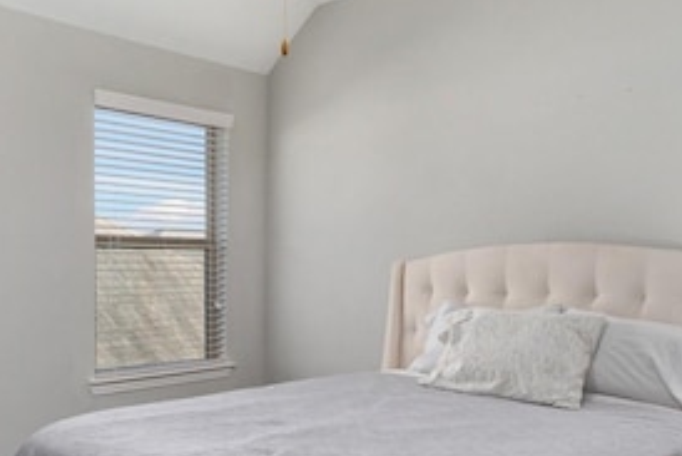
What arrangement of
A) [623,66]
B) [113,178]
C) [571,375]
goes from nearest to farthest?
[571,375]
[623,66]
[113,178]

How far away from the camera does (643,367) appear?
112 inches

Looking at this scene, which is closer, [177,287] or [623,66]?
[623,66]

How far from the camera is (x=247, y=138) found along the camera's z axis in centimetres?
458

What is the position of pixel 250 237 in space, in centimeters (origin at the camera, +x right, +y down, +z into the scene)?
(-56, 6, 457)

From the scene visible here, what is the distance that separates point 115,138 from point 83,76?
14.5 inches

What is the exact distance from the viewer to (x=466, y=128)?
3803mm

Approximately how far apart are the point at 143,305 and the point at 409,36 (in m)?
2.03

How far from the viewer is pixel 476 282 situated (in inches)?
142

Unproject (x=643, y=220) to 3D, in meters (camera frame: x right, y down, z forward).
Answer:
(1.25, -0.03, 3.25)

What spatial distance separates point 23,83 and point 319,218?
1.77 m

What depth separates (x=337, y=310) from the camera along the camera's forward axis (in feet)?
14.2

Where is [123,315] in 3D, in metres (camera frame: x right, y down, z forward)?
(-1.17, 0.46, 3.98)

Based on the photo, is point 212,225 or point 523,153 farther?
point 212,225

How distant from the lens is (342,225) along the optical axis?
4310 mm

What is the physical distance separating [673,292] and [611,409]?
2.06 feet

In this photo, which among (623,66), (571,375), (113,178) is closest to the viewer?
(571,375)

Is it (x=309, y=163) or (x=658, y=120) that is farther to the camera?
(x=309, y=163)

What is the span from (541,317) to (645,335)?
37 centimetres

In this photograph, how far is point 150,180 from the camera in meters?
4.11

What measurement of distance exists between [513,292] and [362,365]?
1083 millimetres

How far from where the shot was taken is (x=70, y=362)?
12.0ft

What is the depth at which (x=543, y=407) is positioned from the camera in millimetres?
2717
